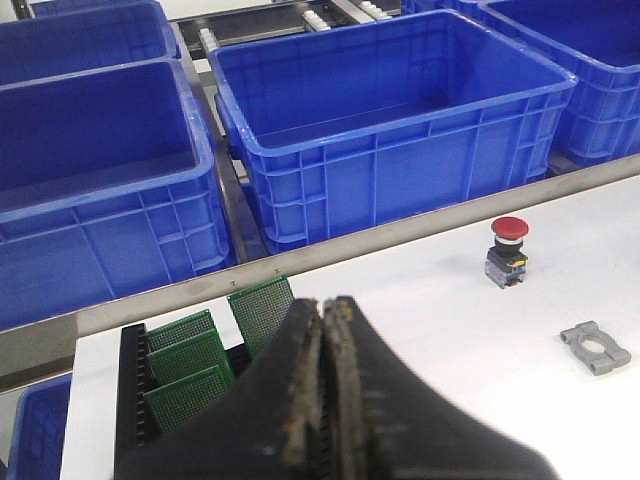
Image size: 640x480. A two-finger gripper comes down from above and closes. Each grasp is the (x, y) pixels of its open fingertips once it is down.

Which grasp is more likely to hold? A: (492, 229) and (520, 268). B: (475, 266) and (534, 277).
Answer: A

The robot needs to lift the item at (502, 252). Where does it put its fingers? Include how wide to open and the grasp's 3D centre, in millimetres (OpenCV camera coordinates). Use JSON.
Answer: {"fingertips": [[480, 244], [535, 252]], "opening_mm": 59, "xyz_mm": [211, 34, 557]}

